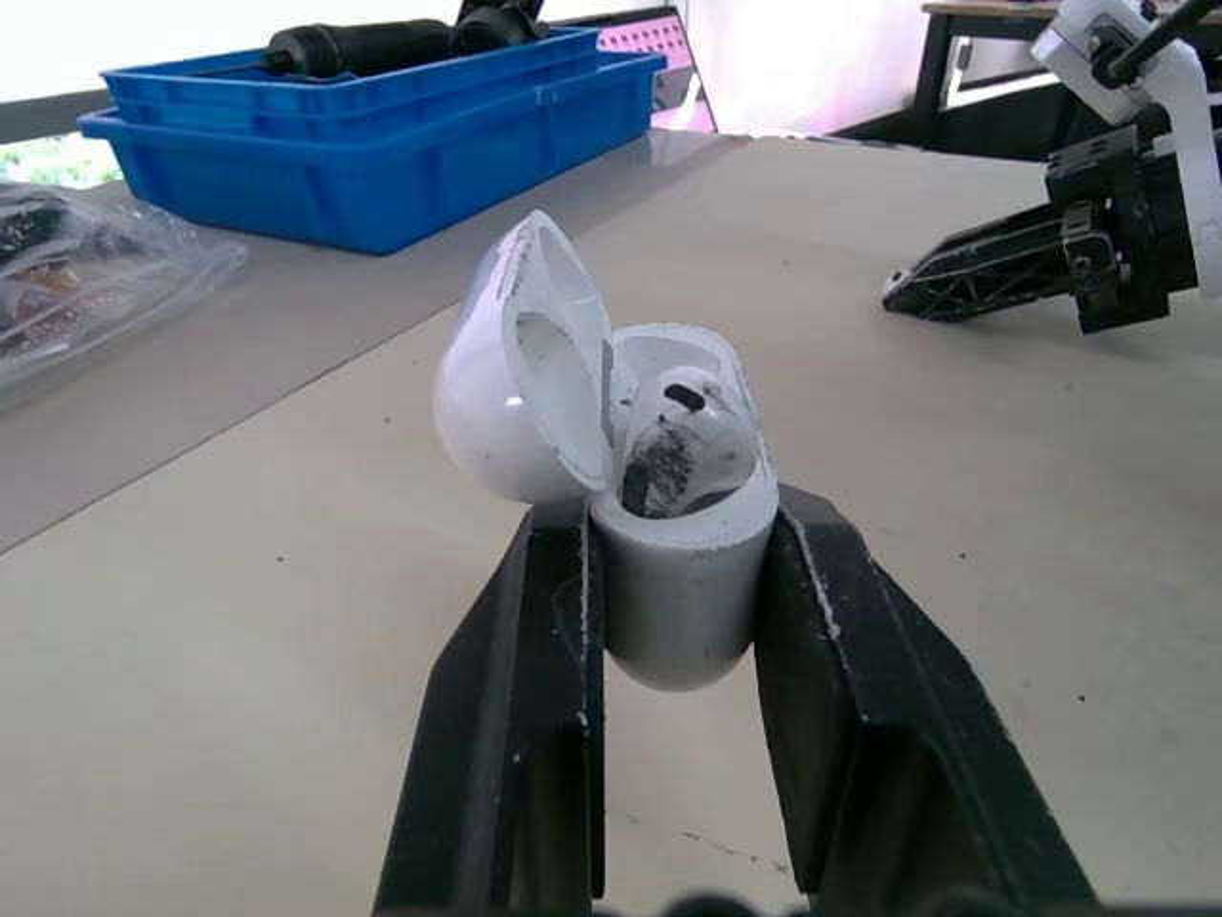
From the camera, how far is the earbud near (690, 453), in centimetres? No need to be exact. Tell me briefly.
I'd estimate 7 cm.

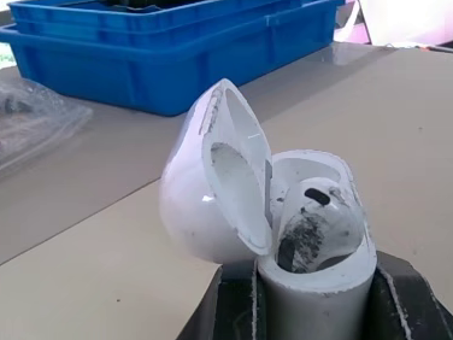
From the camera, how far is the earbud near (323, 217), in centimetres? No need to be exact. Tell me briefly.
I'd estimate 7 cm.

